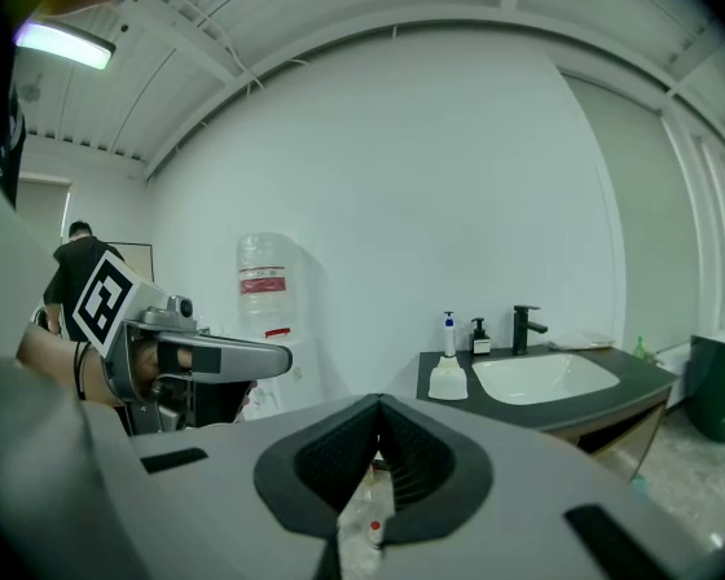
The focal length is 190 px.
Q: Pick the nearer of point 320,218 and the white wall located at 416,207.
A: white wall located at 416,207
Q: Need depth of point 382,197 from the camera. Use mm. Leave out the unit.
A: 822
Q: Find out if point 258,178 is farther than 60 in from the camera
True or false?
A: false
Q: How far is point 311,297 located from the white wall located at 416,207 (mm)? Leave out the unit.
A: 630
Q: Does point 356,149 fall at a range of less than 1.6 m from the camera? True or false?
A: true
